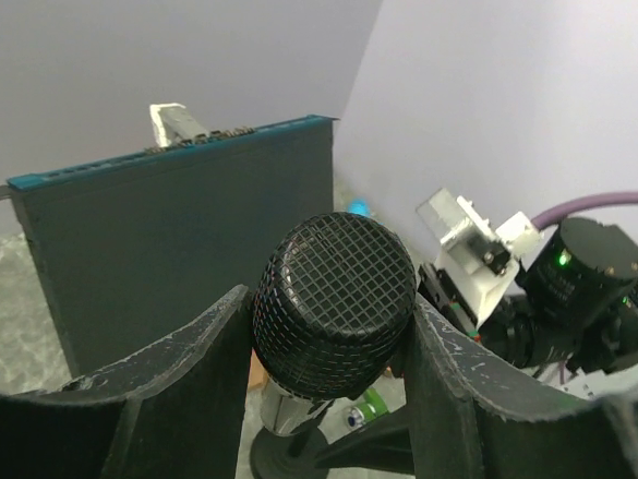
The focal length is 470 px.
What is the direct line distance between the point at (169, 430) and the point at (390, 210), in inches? About 42.6 in.
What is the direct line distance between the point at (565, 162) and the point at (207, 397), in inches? About 33.6 in.
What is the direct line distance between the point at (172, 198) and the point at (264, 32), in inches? About 16.8 in.
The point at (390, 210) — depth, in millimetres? About 1128 mm.
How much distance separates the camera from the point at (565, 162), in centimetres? About 79.2 cm.
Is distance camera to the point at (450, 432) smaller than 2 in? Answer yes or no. No.
